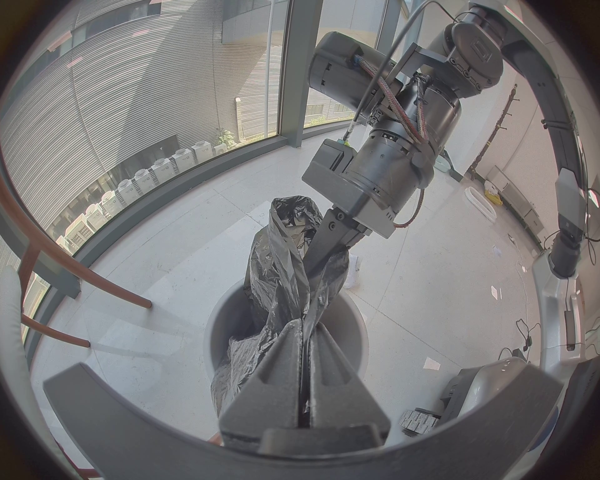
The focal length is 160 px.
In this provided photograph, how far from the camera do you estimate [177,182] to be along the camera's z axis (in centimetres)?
61.5

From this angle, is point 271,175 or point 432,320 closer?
point 432,320

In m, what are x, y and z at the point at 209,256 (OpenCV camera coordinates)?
(-0.309, 0.057, 0.505)

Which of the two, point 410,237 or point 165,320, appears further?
point 410,237

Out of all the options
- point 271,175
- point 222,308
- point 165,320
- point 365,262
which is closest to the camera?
point 222,308

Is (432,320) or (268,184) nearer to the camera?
(432,320)

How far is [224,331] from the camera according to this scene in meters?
0.206

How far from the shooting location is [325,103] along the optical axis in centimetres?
108.3

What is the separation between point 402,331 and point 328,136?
1374 millimetres

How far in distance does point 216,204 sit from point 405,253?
831 millimetres

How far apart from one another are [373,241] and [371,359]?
436mm

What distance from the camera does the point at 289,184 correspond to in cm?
75.0

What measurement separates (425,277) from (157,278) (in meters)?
1.002

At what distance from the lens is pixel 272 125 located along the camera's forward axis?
0.875 m

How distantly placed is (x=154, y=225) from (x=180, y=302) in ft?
1.240

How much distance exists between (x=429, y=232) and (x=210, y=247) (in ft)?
3.296

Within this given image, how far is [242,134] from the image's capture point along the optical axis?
2.536ft

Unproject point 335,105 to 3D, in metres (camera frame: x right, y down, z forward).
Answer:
(0.317, -1.210, 1.178)

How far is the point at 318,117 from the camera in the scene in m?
1.136

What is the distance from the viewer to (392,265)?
572 mm

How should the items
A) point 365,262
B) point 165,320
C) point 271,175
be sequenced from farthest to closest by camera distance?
point 271,175
point 365,262
point 165,320

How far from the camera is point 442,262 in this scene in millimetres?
602

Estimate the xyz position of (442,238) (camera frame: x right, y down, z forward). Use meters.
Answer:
(0.759, -0.009, 0.691)
